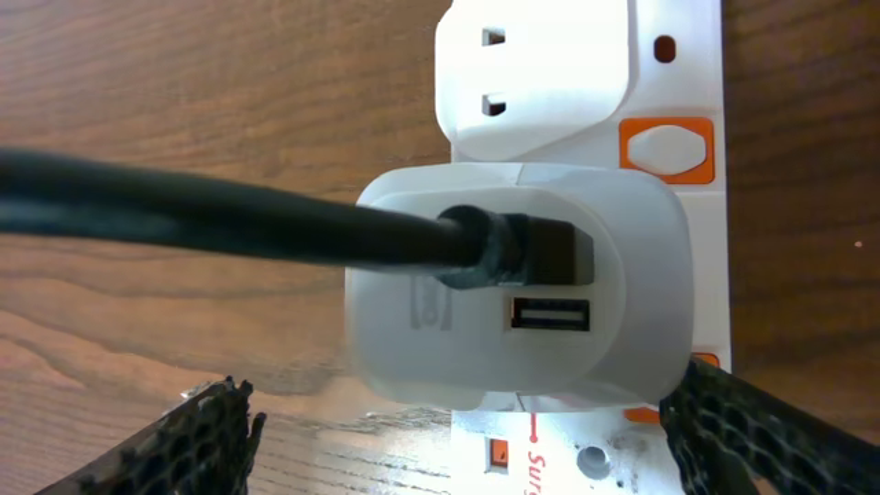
Question: How big a vertical shift, in the end effector's frame, aims the gripper at the strip @ (674, 83)?
Answer: Up: 6.3 centimeters

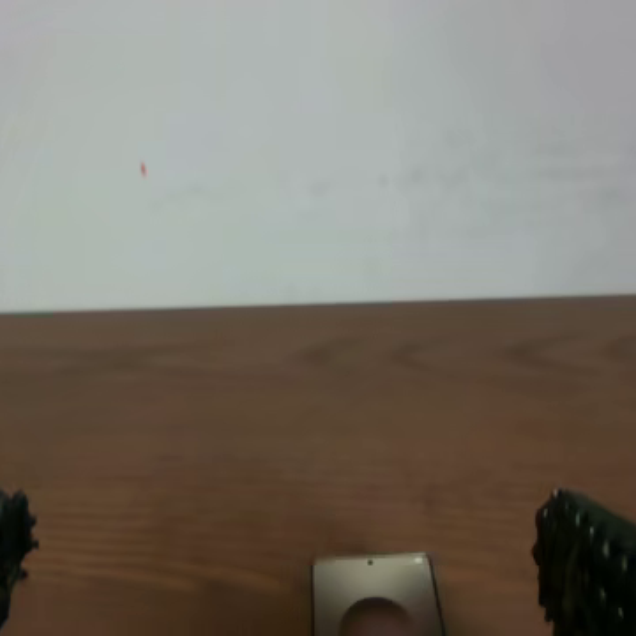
Question: How big a vertical shift, in the end effector's frame, aims the gripper at the phone @ (377, 598)?
Answer: Down: 23.4 centimeters

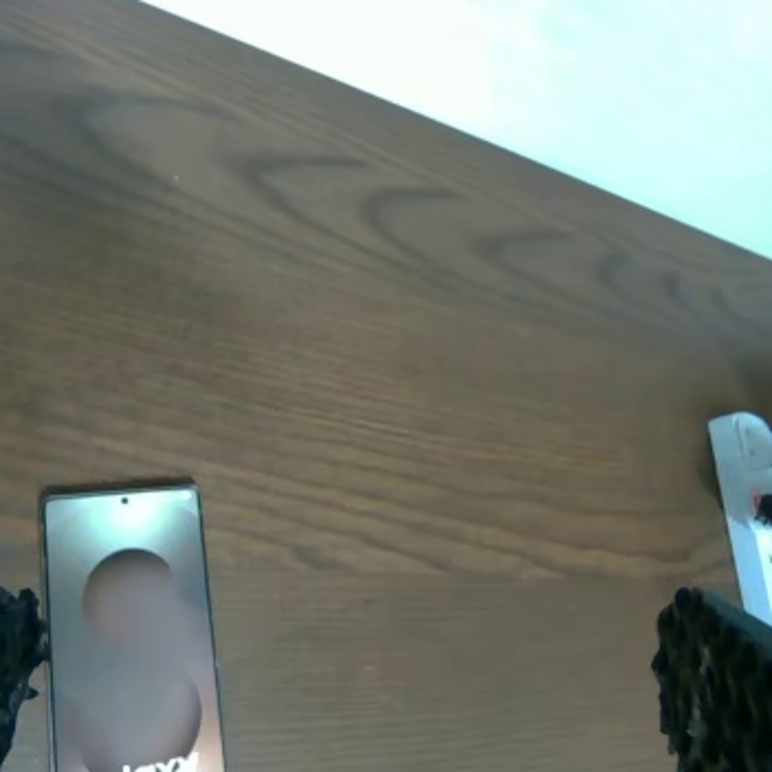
Question: How big a vertical shift, in the end effector's frame, aims the gripper at the phone @ (130, 638)?
Answer: Down: 18.7 centimeters

